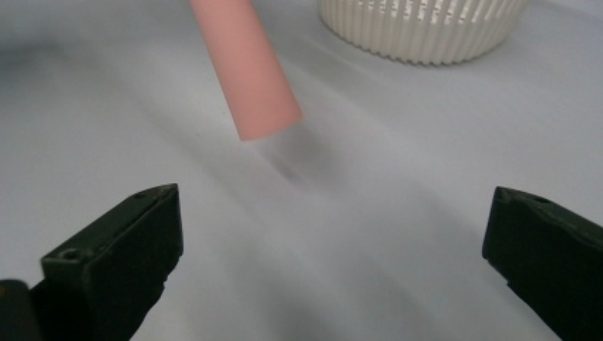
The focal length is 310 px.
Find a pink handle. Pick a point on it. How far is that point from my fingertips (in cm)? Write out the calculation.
Where the fingertips would meet: pixel (325, 188), depth ≈ 11.2 cm
Pink handle: pixel (258, 94), depth ≈ 12.5 cm
Forward = object depth - fingertip depth = 12.5 - 11.2 = 1.3 cm
Right of the fingertips ≈ -2.6 cm
Down from the fingertips ≈ -3.7 cm
Total distance = √(forward² + right² + down²) = √(1.3² + (-2.6)² + (-3.7)²) = 4.7 cm
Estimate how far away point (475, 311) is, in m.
0.116
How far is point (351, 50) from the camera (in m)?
0.221
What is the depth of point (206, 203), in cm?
15.4
